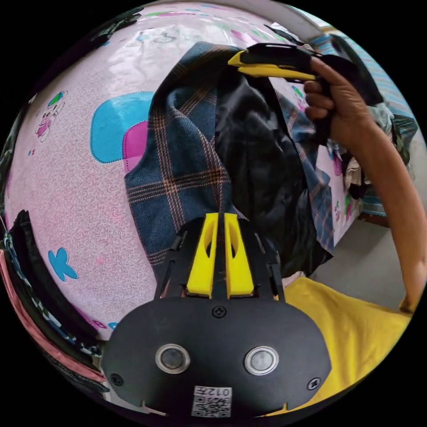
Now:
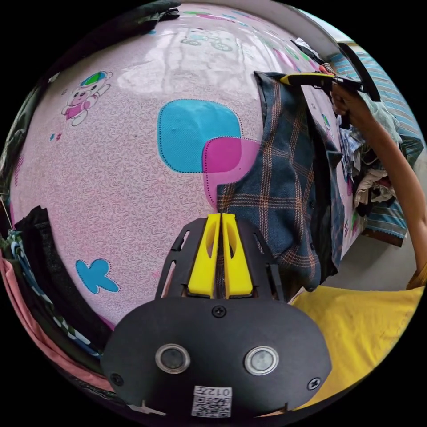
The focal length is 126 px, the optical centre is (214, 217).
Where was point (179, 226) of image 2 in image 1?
[108, 213]
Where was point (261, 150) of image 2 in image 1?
moved
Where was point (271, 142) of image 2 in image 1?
moved
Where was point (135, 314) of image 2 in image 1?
on the gripper
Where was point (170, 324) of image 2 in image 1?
on the gripper
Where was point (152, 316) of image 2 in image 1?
on the gripper
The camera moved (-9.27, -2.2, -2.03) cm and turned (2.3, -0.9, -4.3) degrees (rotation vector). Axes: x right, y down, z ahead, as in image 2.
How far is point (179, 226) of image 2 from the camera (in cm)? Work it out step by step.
Same point in image 1: (108, 213)
Lens distortion: too large to triangulate
Depth ~ 15.3 cm
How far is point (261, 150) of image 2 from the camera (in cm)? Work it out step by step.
Same point in image 1: it moved, so can't triangulate
Depth ~ 15.7 cm
